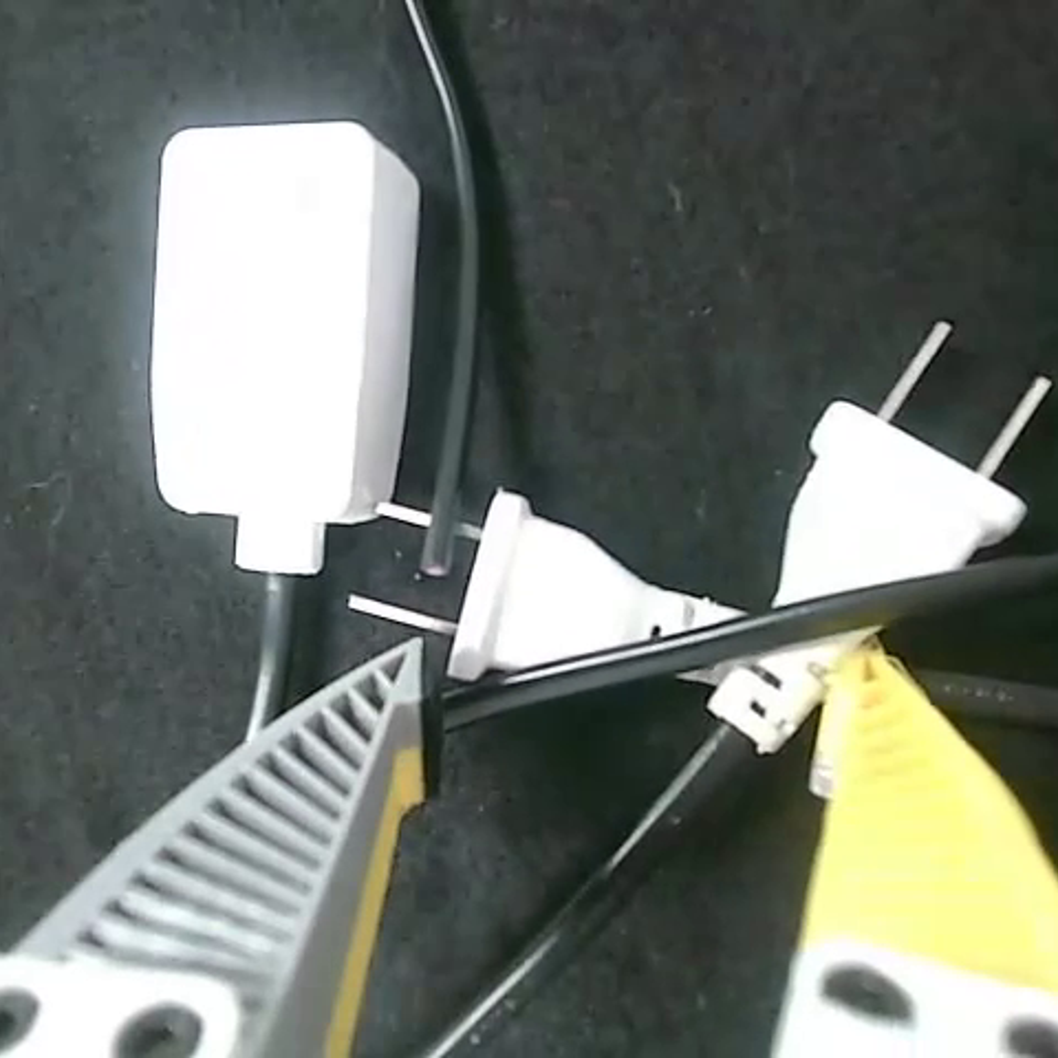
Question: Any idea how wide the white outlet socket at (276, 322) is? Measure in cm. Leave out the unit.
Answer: 3.3

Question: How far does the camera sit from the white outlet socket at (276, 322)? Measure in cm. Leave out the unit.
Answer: 12.6

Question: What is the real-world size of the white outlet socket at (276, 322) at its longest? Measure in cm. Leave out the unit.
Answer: 5.7

